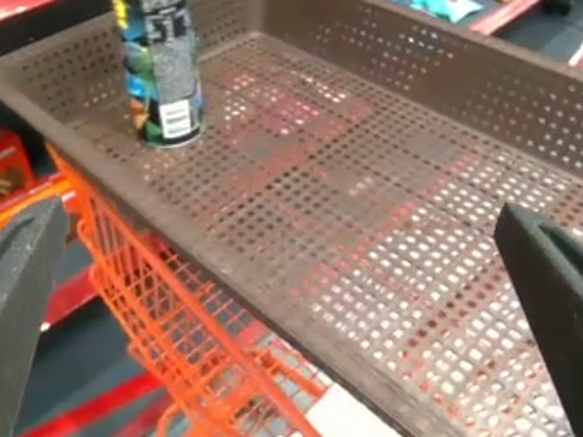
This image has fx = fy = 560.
Please verify whether the lens is less than 70 cm from pixel <310, 331>. Return a boolean.
=> True
Say how far pixel <475, 183> is from pixel <276, 114>. Measure in centimeters. Leave out the unit.
=> 19.5
From where the camera stands, is pixel <102, 43> or pixel <93, 394> closer?
=> pixel <102, 43>
